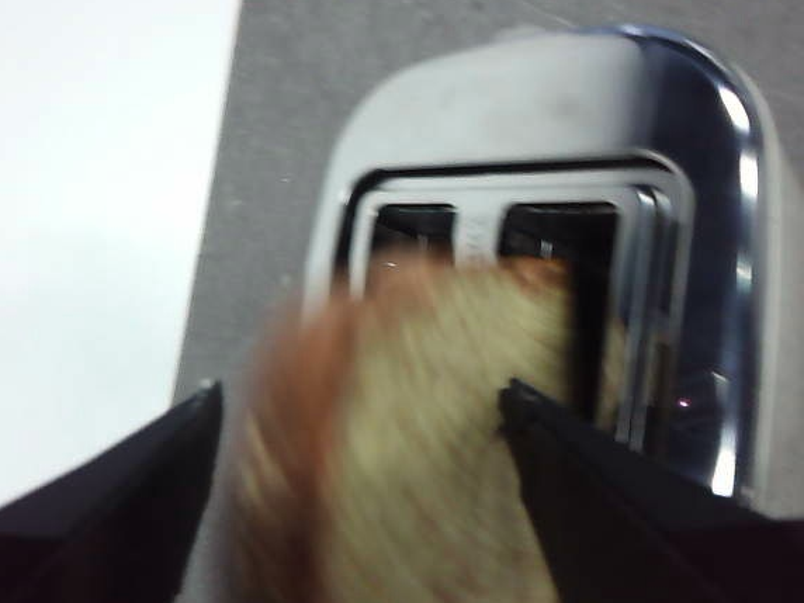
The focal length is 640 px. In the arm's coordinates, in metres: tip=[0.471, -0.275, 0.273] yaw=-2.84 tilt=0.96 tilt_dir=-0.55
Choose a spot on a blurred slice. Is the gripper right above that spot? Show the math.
Blurred slice: pixel (397, 443)
Going straight down, the gripper lands at: (469, 414)
Gap right in the image ≈ -0.013 m
Gap up in the image ≈ -0.006 m
Image right, in the arm's axes = (cos(yaw), sin(yaw)) = (cos(-2.84), sin(-2.84)) = (-0.955, -0.297)
Image up, in the arm's axes = (-sin(yaw), cos(yaw)) = (0.297, -0.955)
Move = gap right × image right + gap up × image up = -0.013 × (-0.955, -0.297) + (-0.006) × (0.297, -0.955) = (0.011, 0.010) m
New position = tip + move = (0.471, -0.275) + (0.011, 0.010) = (0.482, -0.265) m
Distance to move = √(0.011² + 0.010²) = 0.015 m
Lined up (within 0.02 m)? 0.015 < 0.02, so yes
